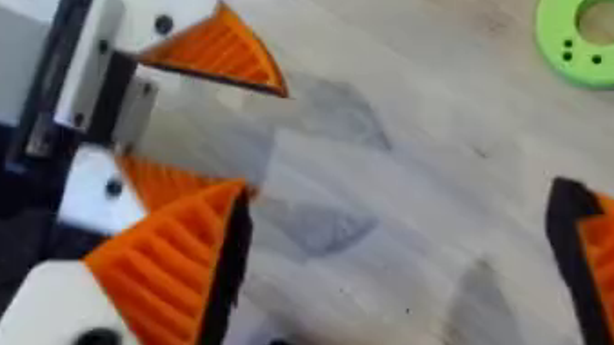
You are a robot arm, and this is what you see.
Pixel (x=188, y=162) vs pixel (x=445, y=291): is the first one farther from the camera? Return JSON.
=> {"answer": true}
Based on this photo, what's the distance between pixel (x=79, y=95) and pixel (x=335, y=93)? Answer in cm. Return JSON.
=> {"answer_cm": 20.9}
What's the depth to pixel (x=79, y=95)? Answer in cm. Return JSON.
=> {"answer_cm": 35.2}
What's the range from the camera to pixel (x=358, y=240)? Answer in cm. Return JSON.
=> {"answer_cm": 48.7}
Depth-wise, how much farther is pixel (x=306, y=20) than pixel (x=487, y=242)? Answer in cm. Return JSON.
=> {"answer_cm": 7.7}
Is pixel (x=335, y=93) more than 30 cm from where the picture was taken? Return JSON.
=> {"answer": true}
